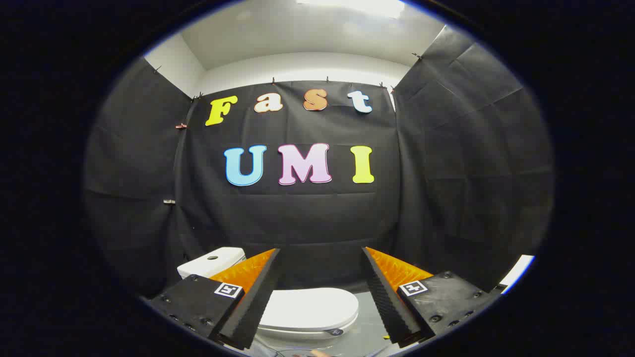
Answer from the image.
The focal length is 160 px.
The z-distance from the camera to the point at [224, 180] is 0.915 meters.
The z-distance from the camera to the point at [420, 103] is 0.818 meters.
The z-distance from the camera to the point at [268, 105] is 1.085 meters.
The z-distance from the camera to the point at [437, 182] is 0.741 meters.
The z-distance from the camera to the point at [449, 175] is 0.668 meters.
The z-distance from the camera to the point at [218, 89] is 1.122 meters.
